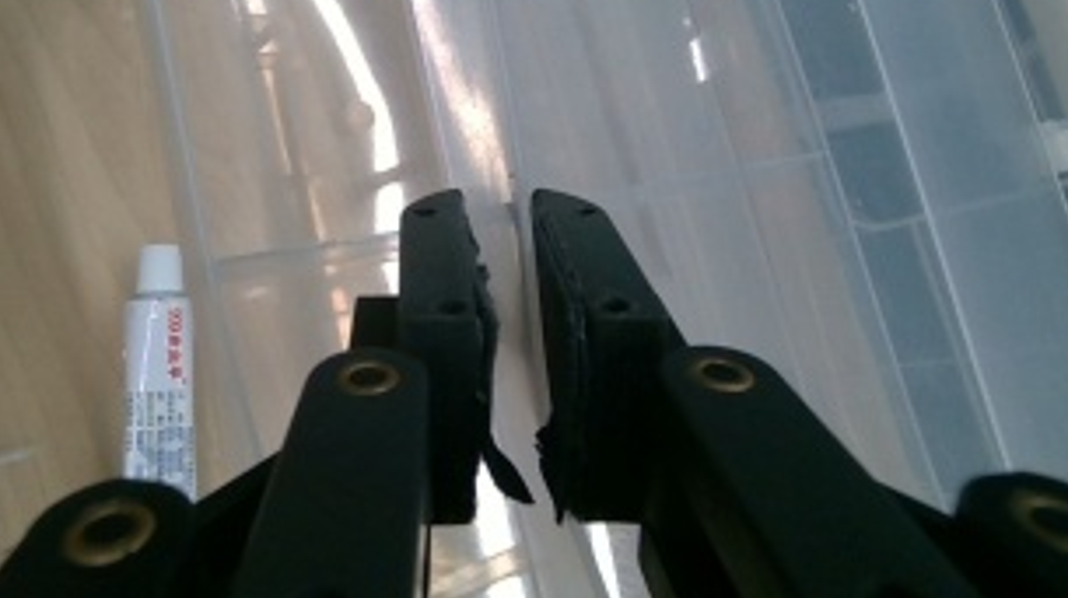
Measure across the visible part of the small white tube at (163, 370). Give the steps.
Actual size ≈ 1.9 cm
Opposite edges: (127, 370), (190, 370)
Size in pixels = 190 - 127 = 63 px
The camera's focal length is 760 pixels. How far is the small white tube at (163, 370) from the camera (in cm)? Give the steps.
Depth = focal length · actual size / size in pixels = 760 · 1.9 / 63 = 22.9 cm
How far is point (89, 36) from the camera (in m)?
0.272
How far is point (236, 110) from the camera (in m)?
0.273
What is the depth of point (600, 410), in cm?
7.6
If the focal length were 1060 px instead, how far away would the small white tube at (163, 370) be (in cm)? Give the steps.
Depth = focal length · actual size / size in pixels = 1060 · 1.9 / 63 = 32.0 cm
